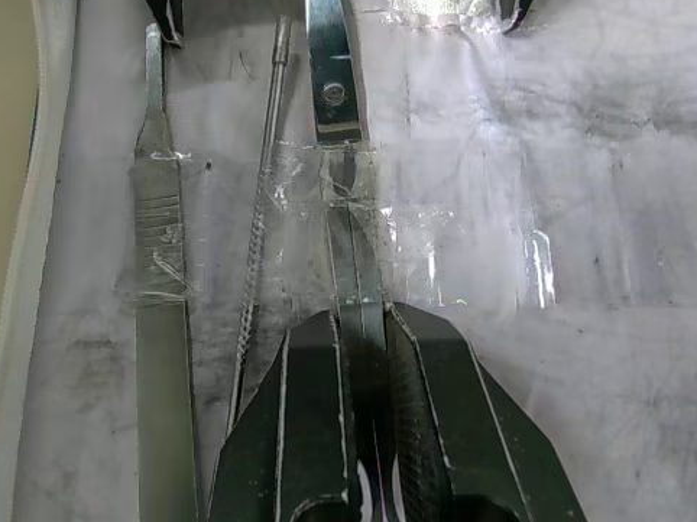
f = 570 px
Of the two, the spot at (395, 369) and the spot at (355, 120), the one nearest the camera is the spot at (395, 369).
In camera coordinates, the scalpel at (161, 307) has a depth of 4.4 inches.
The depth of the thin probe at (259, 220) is 4.6 inches.
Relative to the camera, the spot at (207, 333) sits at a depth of 4.3 inches.
